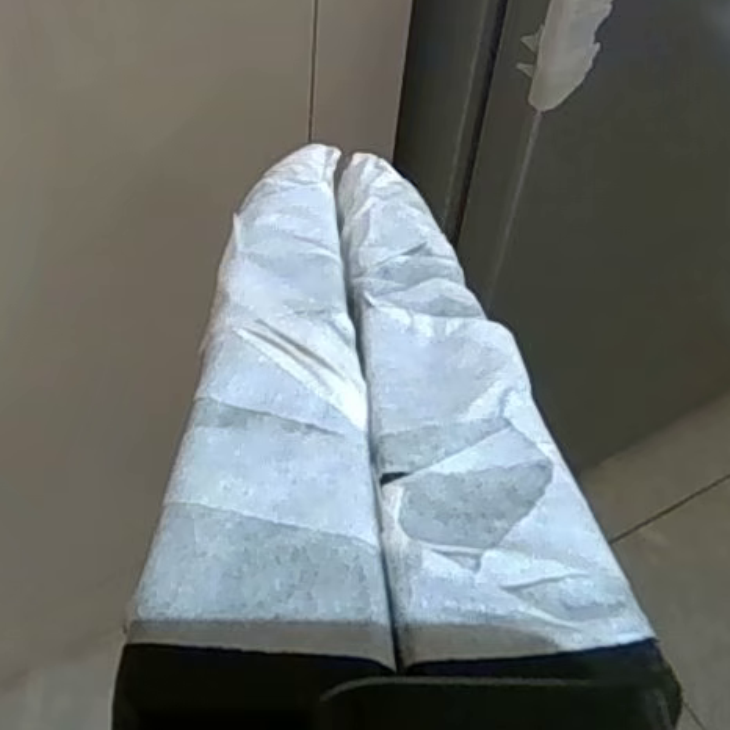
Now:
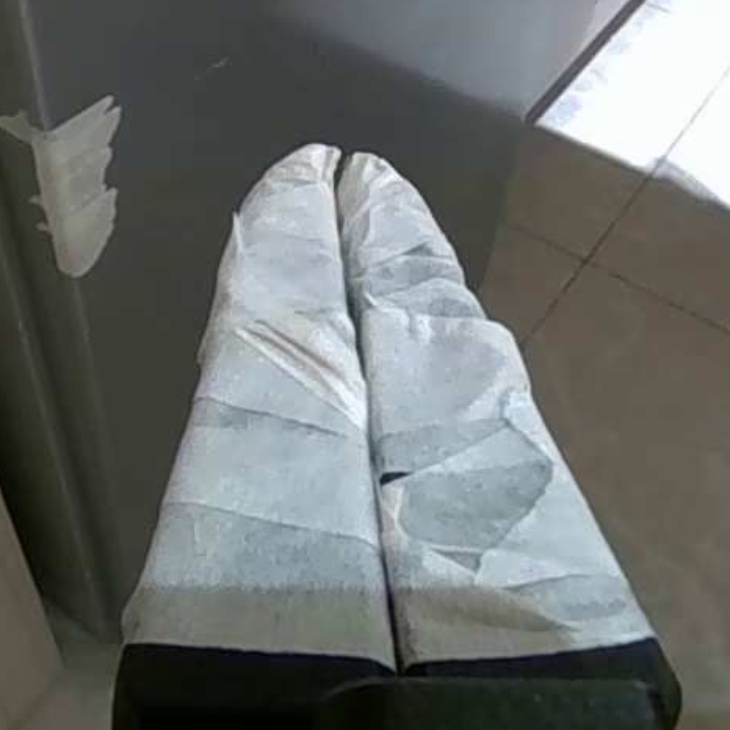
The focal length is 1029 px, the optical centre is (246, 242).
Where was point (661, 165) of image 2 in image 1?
out of view
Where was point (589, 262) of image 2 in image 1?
out of view
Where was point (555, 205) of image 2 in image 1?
out of view
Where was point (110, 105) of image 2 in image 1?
out of view
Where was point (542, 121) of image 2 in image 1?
out of view
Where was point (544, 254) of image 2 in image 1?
out of view
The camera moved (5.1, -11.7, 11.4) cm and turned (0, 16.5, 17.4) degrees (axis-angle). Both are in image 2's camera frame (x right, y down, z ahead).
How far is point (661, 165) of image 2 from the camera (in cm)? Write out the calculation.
In image 1: out of view, so can't triangulate
Estimated depth ≈ 152.0 cm
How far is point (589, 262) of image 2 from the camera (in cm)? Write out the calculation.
In image 1: out of view, so can't triangulate
Estimated depth ≈ 138.4 cm
